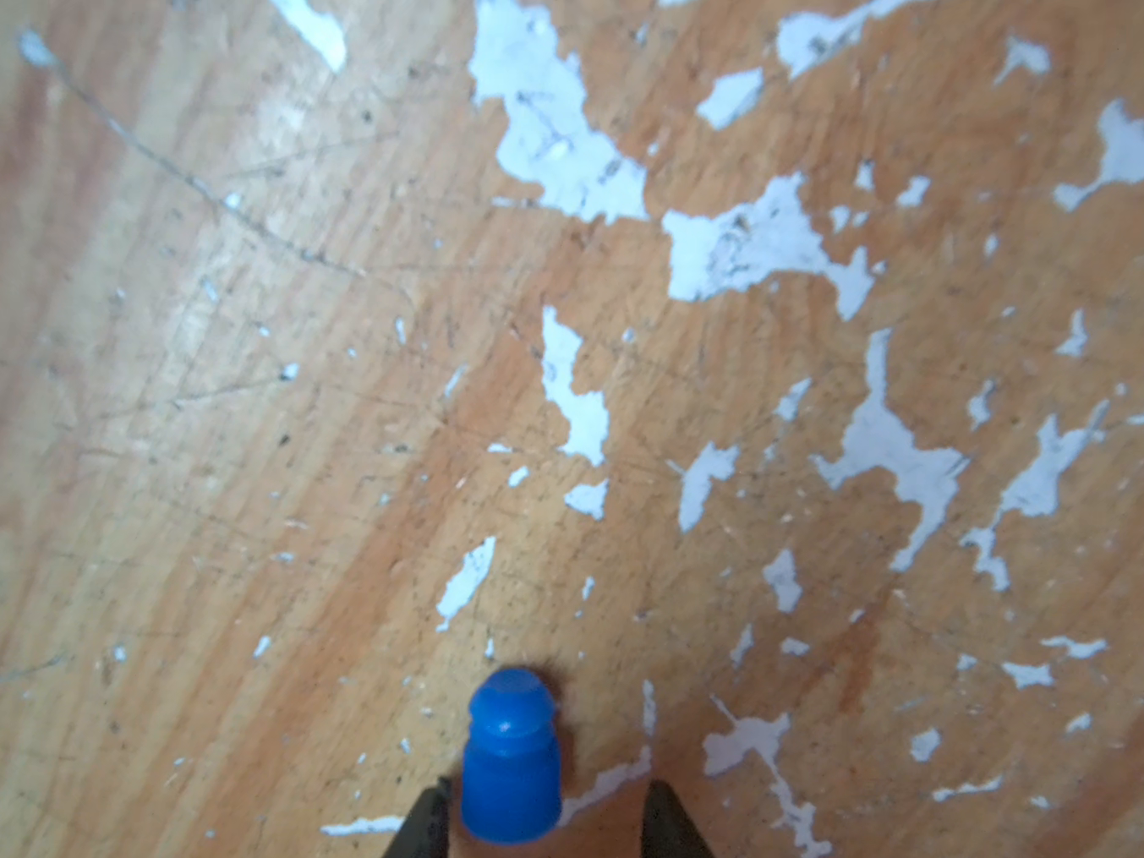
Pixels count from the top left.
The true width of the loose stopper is 0.016 m.
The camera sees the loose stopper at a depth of 0.088 m.
